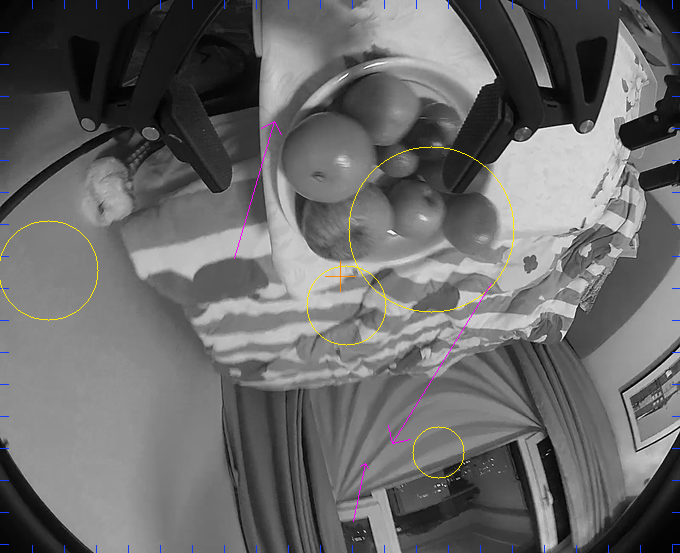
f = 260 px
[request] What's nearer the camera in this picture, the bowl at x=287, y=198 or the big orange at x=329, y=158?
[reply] big orange
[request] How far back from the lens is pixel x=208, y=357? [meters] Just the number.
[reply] 1.002
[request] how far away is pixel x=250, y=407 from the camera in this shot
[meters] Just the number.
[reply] 1.124
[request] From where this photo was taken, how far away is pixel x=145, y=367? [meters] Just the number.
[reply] 0.538
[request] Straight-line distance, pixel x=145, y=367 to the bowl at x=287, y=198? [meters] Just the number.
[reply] 0.700
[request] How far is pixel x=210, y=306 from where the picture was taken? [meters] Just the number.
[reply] 0.565
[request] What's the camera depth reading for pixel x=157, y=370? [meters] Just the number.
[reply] 0.596
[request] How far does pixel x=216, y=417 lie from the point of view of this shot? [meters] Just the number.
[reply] 0.895
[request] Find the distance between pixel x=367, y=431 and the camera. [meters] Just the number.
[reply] 1.185
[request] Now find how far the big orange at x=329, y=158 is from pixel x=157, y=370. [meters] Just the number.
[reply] 0.807
